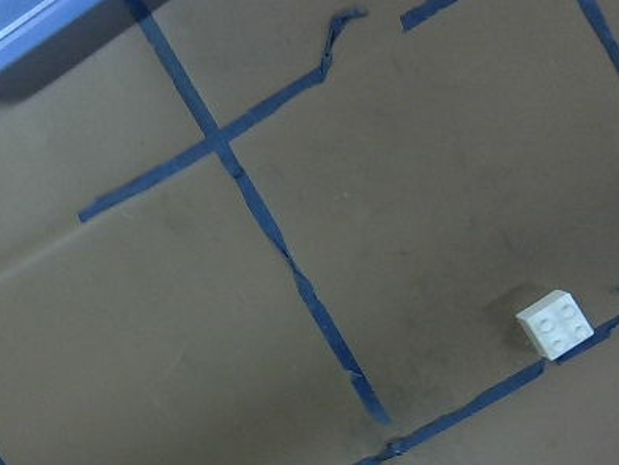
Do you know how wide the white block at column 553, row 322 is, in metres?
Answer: 0.036
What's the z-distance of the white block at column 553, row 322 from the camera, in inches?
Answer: 18.0
